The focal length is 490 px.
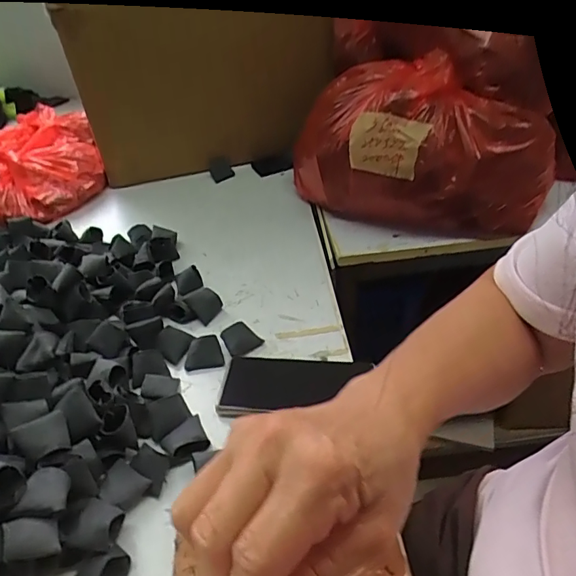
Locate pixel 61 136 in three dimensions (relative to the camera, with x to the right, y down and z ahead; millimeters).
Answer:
(-442, -295, 954)

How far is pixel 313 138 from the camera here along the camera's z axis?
714 millimetres

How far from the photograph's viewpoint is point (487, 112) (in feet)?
2.086

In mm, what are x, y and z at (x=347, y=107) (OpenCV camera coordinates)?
(82, -250, 679)

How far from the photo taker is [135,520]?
0.426m

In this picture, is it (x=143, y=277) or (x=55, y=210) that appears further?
(x=55, y=210)

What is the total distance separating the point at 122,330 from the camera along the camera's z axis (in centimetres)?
57.3

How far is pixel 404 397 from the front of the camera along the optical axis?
236 mm

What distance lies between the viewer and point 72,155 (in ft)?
2.905

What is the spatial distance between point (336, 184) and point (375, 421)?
1.816 feet

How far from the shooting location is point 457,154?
2.065 ft

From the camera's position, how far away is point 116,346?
0.571m

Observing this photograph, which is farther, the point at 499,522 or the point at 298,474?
the point at 499,522

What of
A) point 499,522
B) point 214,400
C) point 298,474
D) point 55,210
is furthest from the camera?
point 55,210

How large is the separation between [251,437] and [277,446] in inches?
0.67

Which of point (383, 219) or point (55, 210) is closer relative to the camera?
point (383, 219)

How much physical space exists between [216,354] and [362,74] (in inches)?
17.65

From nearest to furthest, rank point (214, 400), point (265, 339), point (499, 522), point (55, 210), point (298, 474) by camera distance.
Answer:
1. point (298, 474)
2. point (499, 522)
3. point (214, 400)
4. point (265, 339)
5. point (55, 210)

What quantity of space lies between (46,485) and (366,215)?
524 millimetres

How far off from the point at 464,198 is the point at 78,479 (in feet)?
1.781

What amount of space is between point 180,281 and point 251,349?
15.7 cm

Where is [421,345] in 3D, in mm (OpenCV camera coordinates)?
(79, 34, 290)

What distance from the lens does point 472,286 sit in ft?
1.215
